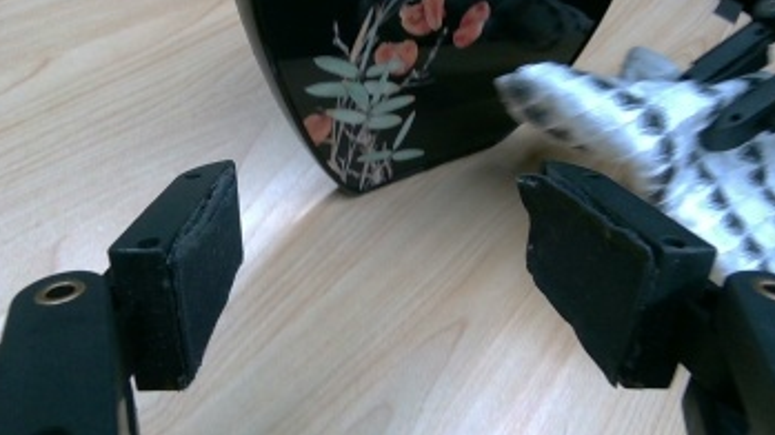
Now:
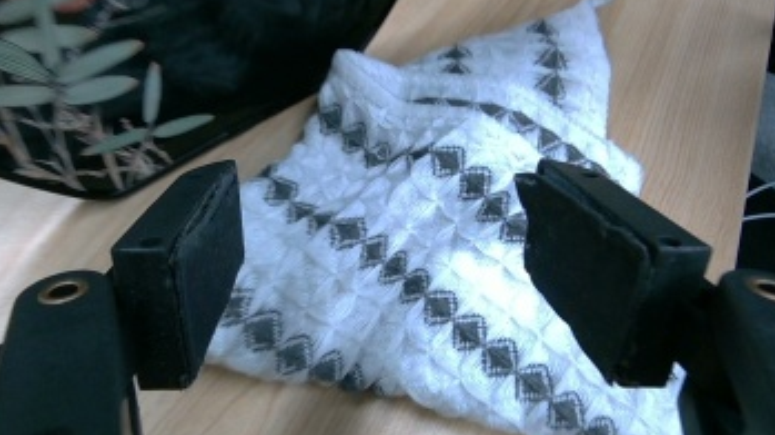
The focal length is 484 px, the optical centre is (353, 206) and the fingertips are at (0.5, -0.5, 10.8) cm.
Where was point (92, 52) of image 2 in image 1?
[392, 99]
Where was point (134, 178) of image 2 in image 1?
[369, 183]
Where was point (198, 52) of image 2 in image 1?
[433, 113]
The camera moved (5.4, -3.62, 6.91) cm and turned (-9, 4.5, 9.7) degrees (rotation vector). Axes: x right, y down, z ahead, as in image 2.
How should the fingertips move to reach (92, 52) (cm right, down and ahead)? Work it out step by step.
In image 1: (392, 99)
Lens distortion: small
With the camera's turn undone = (392, 99) rotated by (9, -4.5, -9.7) degrees = (329, 14)
Disparity in x = 329 − 92 = 237 px
Pixels from centre = 329 − 353 = -24 px
Depth = (focal length × move right − pixels from centre × move ahead) ÷ disparity = (484 × 5.4 − (-24) × 6.91) ÷ 237 = (2613.6 − (-165.84)) ÷ 237 = 2779.44 ÷ 237 = 11.7 cm
Right of the camera = (x − centre x) × depth ÷ focal length = (92 − 353) × 11.7 ÷ 484 = -6.3 cm
Down from the camera = (y − centre y) × depth ÷ focal length = (52 − 206) × 11.7 ÷ 484 = -3.7 cm
Offset = (right, down, depth) − fingertips = (-6.3, -3.7, 11.7) − (0.5, -0.5, 10.8) = (-6.8, -3.2, 0.9) cm
Is that point where the fingertips would close? no
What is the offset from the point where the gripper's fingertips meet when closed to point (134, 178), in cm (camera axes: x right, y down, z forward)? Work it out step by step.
In image 1: (369, 183)
Lens distortion: small
With the camera's turn undone = (369, 183) rotated by (9, -4.5, -9.7) degrees = (320, 107)
Disparity in x = 320 − 134 = 186 px
Pixels from centre = 320 − 353 = -33 px
Depth = (focal length × move right − pixels from centre × move ahead) ÷ disparity = (484 × 5.4 − (-33) × 6.91) ÷ 186 = (2613.6 − (-228.03)) ÷ 186 = 2841.63 ÷ 186 = 15.3 cm
Right of the camera = (x − centre x) × depth ÷ focal length = (134 − 353) × 15.3 ÷ 484 = -6.9 cm
Down from the camera = (y − centre y) × depth ÷ focal length = (178 − 206) × 15.3 ÷ 484 = -0.9 cm
Offset = (right, down, depth) − fingertips = (-6.9, -0.9, 15.3) − (0.5, -0.5, 10.8) = (-7.4, -0.4, 4.5) cm
Is that point where the fingertips would close? no
